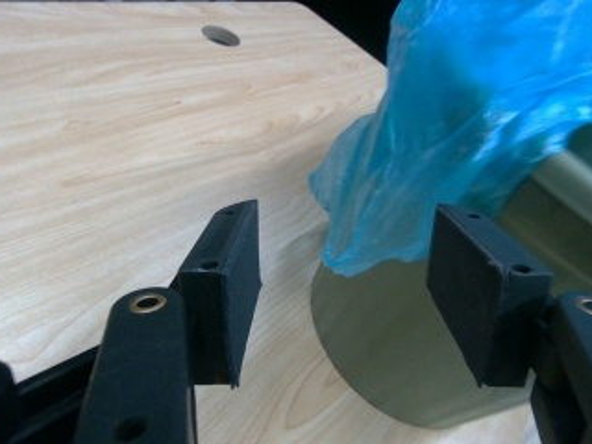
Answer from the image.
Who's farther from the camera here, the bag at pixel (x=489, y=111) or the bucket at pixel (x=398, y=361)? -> I think the bucket.
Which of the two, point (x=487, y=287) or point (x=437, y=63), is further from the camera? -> It would be point (x=437, y=63).
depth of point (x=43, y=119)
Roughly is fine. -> The camera is 324 millimeters from point (x=43, y=119).
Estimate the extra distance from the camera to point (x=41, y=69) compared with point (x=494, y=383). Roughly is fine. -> by 285 millimeters
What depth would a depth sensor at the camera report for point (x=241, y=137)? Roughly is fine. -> It's roughly 398 millimeters from the lens.
